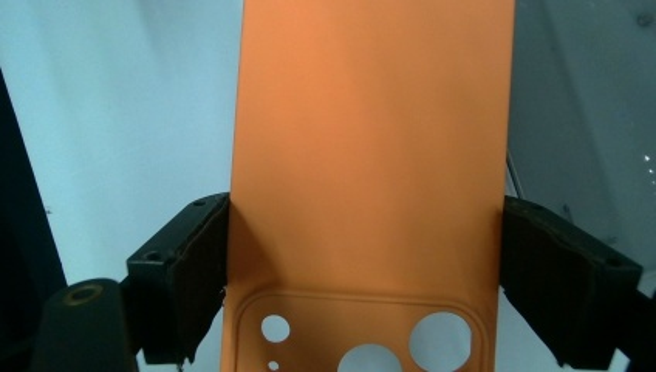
Input: the depth at the spot at (317, 161), in millimeters?
Output: 79 mm.
Input: Which one is deeper in the image, the spot at (333, 177) or the spot at (123, 82)?
Output: The spot at (123, 82).
Input: Determine the distance from the spot at (317, 161) to the spot at (59, 278). Report lengths in millimeters.
Output: 160 mm.
Input: Please tell me whether the spot at (273, 95) or the spot at (59, 278) is farther from the camera.
Output: The spot at (59, 278).
Input: Estimate the distance from the camera to the spot at (260, 39). Report lengths in millimeters.
Output: 80 mm.
Input: Is the separation between the spot at (274, 351) and the camera under 100 mm? True or false?
Output: True.
